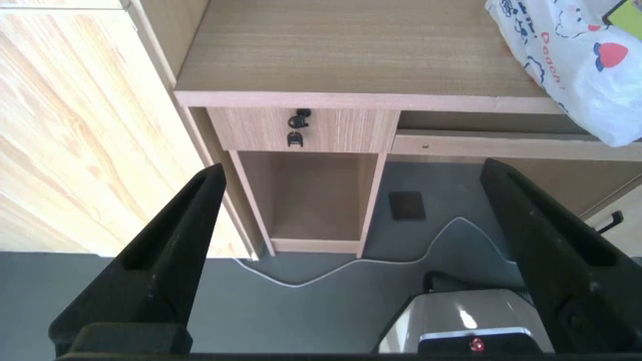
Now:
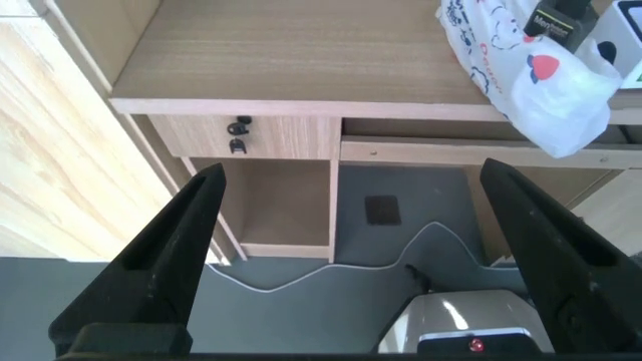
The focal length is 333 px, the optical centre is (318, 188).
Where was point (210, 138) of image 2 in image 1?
[265, 131]
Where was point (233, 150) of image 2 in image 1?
[289, 143]
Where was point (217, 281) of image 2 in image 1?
[245, 276]
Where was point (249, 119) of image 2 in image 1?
[308, 112]
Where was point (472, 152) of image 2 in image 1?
[524, 146]
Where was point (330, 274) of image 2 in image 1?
[357, 269]
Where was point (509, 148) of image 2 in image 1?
[561, 142]
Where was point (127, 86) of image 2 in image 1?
[191, 79]
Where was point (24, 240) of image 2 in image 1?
[59, 234]
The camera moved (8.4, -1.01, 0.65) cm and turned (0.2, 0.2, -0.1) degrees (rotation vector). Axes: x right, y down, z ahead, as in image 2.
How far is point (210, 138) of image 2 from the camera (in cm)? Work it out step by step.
Match in image 1: (265, 131)
Lens distortion: small
Without the rotation = (265, 131) rotated by (-0.2, -0.2, 0.1) degrees = (264, 132)
Shift in x = 264 - 210 = 54 px
Pixels from centre = 264 - 318 = -54 px
Depth = (focal length * move right - pixels from centre * move ahead) / shift = (333 * 8.4 - (-54) * 0.65) / 54 = (2797.2 - (-35.1)) / 54 = 2832.3 / 54 = 52.5 cm
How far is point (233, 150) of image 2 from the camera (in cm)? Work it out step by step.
Match in image 1: (289, 143)
Lens distortion: small
Without the rotation = (289, 143) rotated by (-0.2, -0.2, 0.1) degrees = (288, 144)
Shift in x = 288 - 233 = 55 px
Pixels from centre = 288 - 318 = -30 px
Depth = (focal length * move right - pixels from centre * move ahead) / shift = (333 * 8.4 - (-30) * 0.65) / 55 = (2797.2 - (-19.5)) / 55 = 2816.7 / 55 = 51.2 cm
